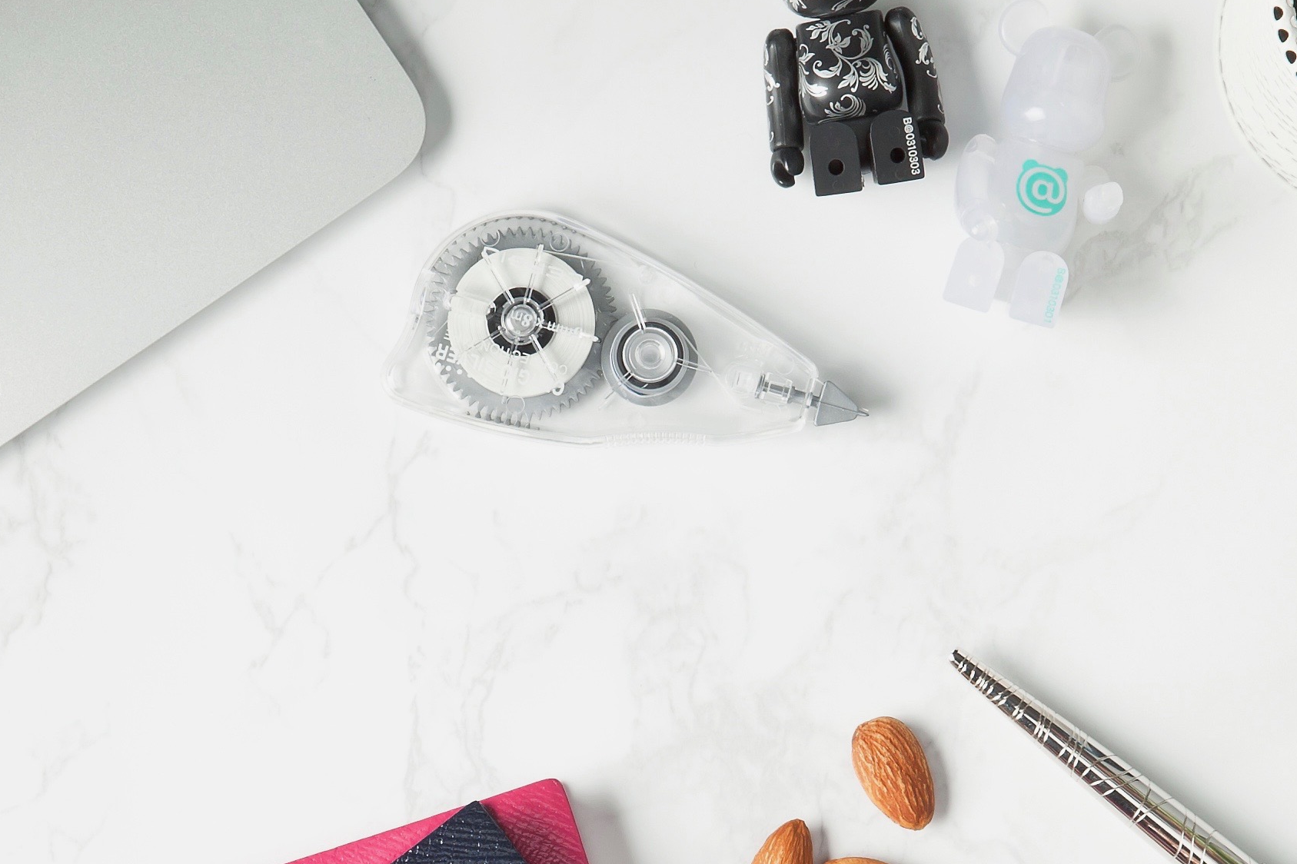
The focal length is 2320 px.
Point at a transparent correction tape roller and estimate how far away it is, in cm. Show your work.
Location: (593, 344)
Endpoints: (415, 304), (863, 411)
Apparent size = sqrt((863 - 415)**2 + (411 - 304)**2) = 461 px
Physical size ~ 8.5 cm
Depth = focal length * physical size / apparent size = 2320 * 8.5 / 461 = 42.8 cm
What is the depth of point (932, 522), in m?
0.430
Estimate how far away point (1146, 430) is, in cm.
42.6
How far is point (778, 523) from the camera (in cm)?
43.1
